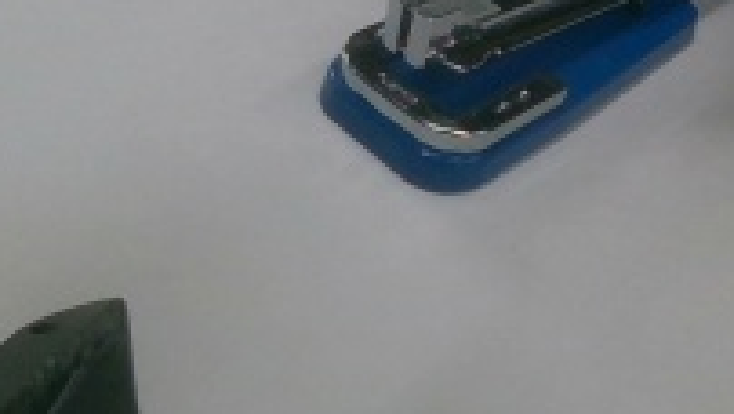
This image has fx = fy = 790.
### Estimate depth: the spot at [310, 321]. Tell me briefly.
Around 0.178 m.

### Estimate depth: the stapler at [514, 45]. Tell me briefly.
Around 0.219 m.

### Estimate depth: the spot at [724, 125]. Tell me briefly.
Around 0.247 m.

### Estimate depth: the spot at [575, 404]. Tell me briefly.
Around 0.169 m.

